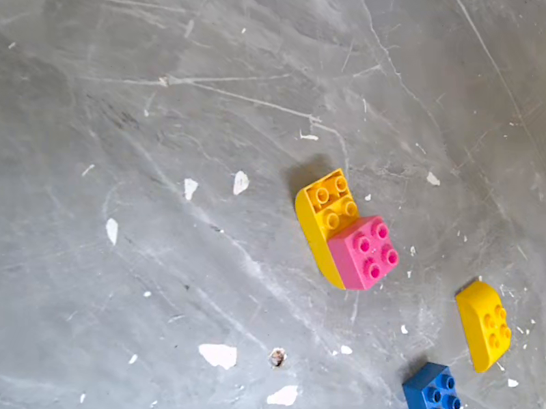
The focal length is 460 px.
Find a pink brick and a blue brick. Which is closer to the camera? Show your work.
Pink brick: at (362, 250), depth ~ 26.4 cm
Blue brick: at (430, 390), depth ~ 31.7 cm
Depths: 26.4 < 31.7
Answer: pink brick
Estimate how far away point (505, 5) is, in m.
0.460
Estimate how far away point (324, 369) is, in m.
0.288
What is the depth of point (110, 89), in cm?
22.3
